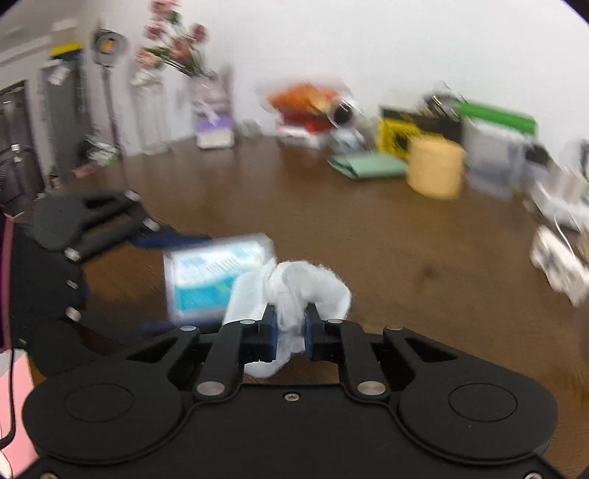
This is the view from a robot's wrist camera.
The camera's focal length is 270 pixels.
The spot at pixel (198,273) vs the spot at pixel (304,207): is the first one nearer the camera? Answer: yes
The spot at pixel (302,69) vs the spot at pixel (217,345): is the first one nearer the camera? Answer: no
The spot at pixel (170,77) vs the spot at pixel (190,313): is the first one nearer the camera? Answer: no
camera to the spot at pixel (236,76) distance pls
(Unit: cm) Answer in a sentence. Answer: The spot at pixel (236,76) appears at a camera distance of 85.0 cm.
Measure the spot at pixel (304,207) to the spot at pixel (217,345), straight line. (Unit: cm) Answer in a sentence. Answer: The spot at pixel (304,207) and the spot at pixel (217,345) are 30.7 cm apart.
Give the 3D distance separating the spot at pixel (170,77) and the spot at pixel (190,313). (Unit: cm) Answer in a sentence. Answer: The Euclidean distance from the spot at pixel (170,77) to the spot at pixel (190,313) measures 136.4 cm.
